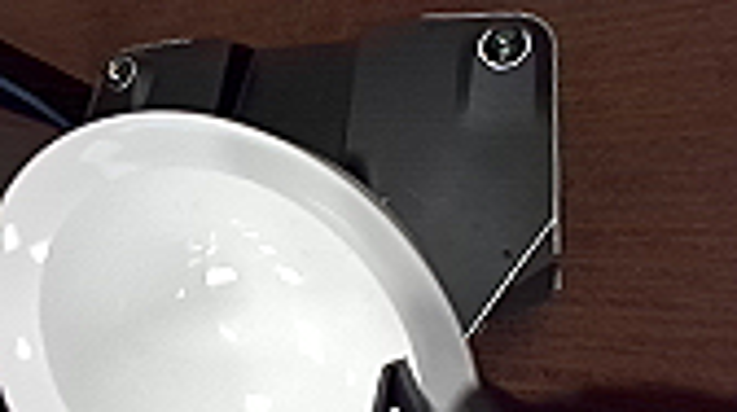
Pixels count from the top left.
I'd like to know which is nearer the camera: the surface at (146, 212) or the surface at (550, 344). The surface at (146, 212) is in front.
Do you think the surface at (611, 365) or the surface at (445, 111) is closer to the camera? The surface at (445, 111) is in front.
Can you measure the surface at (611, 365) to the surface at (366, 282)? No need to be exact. approx 59 centimeters
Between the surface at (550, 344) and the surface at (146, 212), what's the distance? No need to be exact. Around 49 centimeters.
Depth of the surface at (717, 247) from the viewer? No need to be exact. That's 49 centimeters.
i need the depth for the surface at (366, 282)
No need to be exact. Maybe 14 centimeters.
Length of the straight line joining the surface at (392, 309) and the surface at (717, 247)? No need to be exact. Best guess: 55 centimeters.
